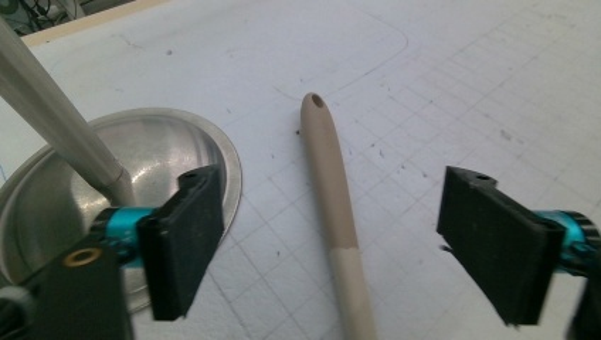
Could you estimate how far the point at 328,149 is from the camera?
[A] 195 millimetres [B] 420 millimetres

[A] 195 millimetres

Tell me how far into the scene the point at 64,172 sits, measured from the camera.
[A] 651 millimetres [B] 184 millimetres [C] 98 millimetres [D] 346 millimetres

[B] 184 millimetres

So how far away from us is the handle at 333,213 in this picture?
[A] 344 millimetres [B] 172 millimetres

[B] 172 millimetres

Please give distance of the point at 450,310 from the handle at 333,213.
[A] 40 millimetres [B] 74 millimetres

[B] 74 millimetres

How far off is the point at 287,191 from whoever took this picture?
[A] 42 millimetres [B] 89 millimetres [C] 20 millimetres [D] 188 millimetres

[D] 188 millimetres

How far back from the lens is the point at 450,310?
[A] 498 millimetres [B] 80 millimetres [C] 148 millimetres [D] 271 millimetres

[C] 148 millimetres

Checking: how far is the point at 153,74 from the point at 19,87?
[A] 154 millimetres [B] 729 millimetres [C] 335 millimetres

[A] 154 millimetres

